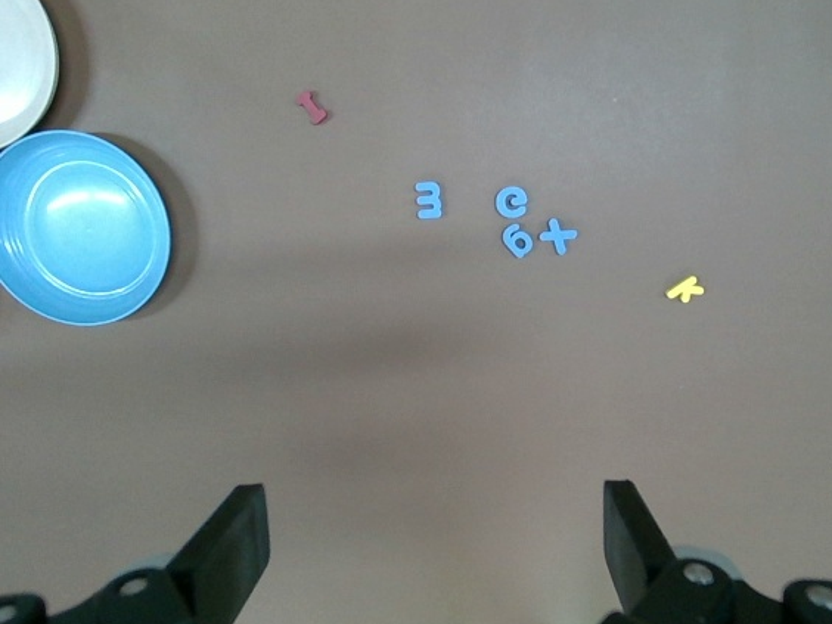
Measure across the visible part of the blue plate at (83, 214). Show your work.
Physical size ≈ 19.3 cm
Opposite edges: (85, 133), (85, 325)
Apparent size = 325 - 133 = 192 px
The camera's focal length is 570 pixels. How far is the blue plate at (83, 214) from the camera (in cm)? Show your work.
Depth = focal length * physical size / apparent size = 570 * 19.3 / 192 = 57.3 cm
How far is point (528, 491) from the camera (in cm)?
64.9
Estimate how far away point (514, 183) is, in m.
0.580
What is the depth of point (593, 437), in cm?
63.3
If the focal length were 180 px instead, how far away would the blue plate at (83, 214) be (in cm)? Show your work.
Depth = focal length * physical size / apparent size = 180 * 19.3 / 192 = 18.1 cm
